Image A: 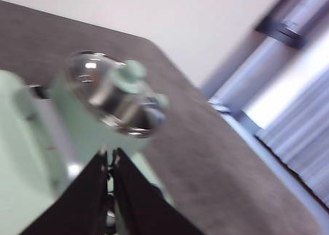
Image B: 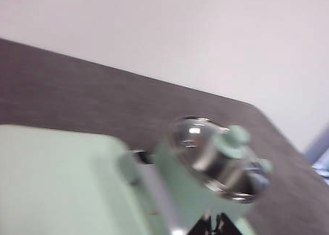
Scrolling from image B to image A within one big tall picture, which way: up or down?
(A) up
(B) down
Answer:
B
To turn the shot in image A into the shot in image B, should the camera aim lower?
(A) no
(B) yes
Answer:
A
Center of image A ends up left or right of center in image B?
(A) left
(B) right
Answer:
B
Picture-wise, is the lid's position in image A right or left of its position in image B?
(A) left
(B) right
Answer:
A
